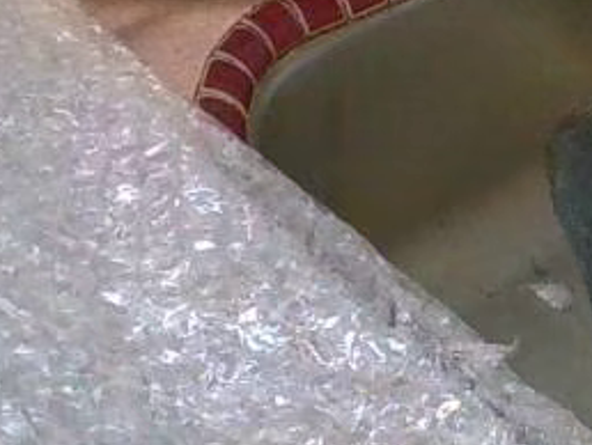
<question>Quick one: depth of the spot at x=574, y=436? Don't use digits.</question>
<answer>One hundred fifty-eight millimetres</answer>
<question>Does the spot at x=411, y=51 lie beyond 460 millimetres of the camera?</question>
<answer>No</answer>
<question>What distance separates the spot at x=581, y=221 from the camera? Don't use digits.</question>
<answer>Ninety-seven millimetres</answer>
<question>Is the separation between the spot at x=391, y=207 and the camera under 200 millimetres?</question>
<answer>No</answer>
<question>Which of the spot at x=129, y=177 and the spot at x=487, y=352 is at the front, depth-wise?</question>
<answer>The spot at x=487, y=352</answer>
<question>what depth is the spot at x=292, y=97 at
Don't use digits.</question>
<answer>Three hundred twenty-one millimetres</answer>
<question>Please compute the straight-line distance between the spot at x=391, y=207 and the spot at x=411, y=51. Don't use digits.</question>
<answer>Seventy-one millimetres</answer>
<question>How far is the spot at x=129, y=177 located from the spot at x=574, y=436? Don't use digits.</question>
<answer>One hundred nine millimetres</answer>
